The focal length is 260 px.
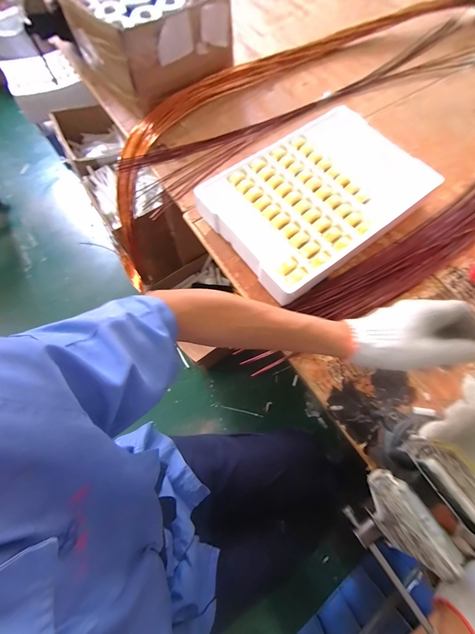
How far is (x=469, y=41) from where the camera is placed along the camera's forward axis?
781 millimetres

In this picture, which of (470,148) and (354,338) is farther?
(470,148)

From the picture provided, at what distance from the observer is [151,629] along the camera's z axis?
26.0 centimetres

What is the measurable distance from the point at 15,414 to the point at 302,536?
1.984 ft

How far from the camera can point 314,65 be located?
748 mm

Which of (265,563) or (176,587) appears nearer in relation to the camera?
(176,587)

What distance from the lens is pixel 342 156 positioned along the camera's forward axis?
550 millimetres

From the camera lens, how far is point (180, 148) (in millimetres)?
656

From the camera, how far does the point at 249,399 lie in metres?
1.175

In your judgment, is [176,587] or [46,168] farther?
[46,168]

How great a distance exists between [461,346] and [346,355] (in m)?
0.115

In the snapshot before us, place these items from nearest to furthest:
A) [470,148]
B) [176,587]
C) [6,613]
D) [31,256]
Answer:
[6,613], [176,587], [470,148], [31,256]

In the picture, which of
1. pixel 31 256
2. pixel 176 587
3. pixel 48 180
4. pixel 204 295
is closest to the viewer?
pixel 204 295

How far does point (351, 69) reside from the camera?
757mm

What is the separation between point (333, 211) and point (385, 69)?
60.6 centimetres

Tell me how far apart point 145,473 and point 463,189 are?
810 millimetres

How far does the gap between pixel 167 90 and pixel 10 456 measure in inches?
32.79

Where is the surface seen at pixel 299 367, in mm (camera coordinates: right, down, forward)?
(109, 89, 462)

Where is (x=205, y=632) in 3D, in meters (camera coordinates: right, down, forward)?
(-0.052, 0.512, 0.424)

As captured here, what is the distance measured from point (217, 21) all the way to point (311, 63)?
30.3cm

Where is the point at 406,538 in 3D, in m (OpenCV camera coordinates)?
(0.182, 0.239, 0.282)

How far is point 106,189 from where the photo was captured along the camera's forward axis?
3.258 feet

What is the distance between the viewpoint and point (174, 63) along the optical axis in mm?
619
